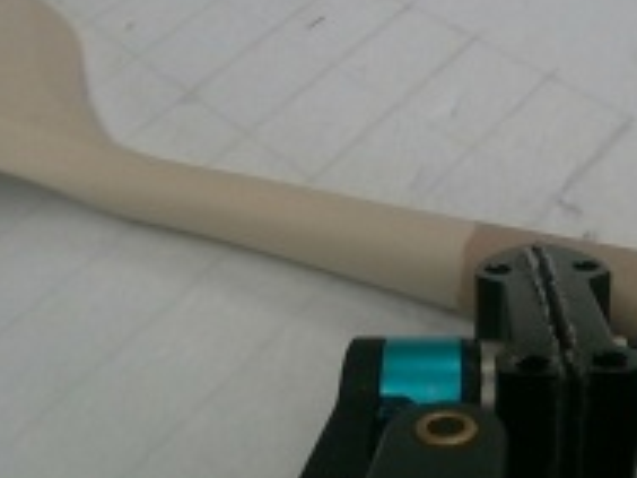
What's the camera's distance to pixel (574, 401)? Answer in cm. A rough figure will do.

7 cm.

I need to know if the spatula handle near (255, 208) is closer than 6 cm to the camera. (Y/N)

N.

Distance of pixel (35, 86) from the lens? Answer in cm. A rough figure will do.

16 cm.

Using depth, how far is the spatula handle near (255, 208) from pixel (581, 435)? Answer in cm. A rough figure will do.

8 cm.

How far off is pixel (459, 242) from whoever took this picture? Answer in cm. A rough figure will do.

10 cm.

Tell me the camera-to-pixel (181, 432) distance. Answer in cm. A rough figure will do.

12 cm.

